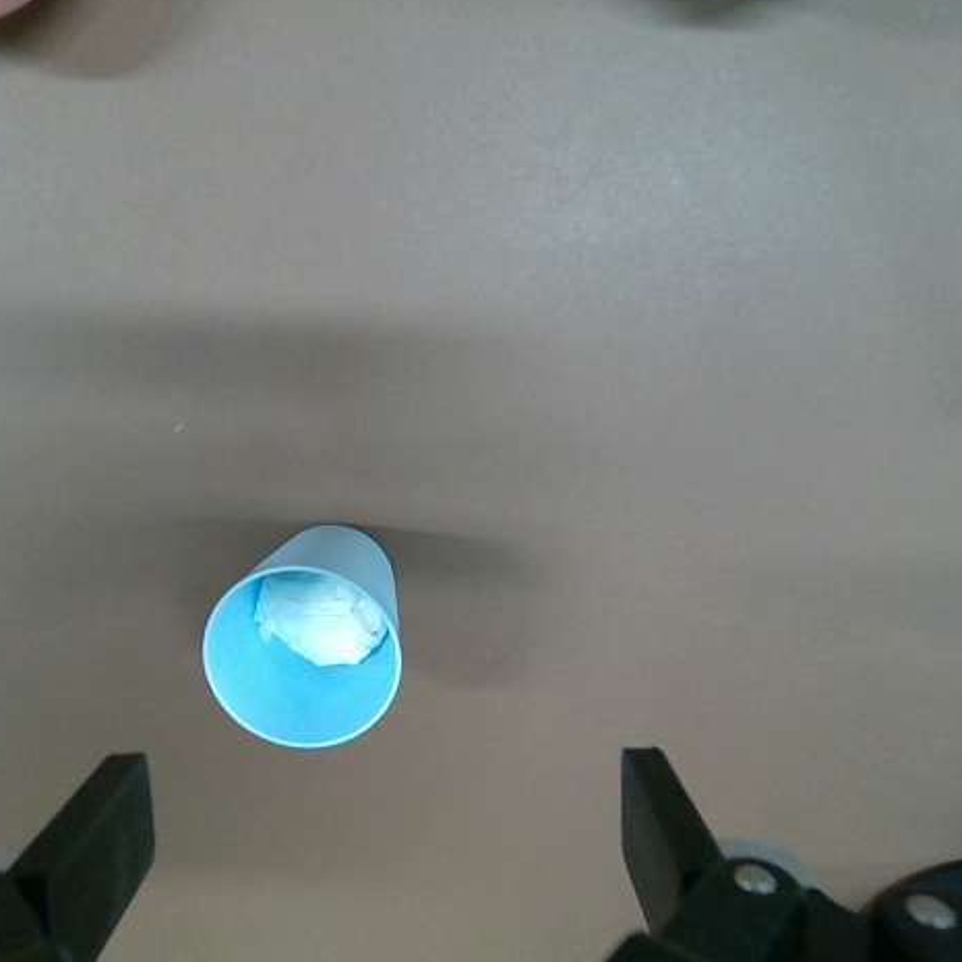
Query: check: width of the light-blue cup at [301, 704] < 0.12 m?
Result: Yes
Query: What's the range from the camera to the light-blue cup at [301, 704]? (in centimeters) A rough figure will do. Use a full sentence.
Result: The depth of the light-blue cup at [301, 704] is 33 cm.
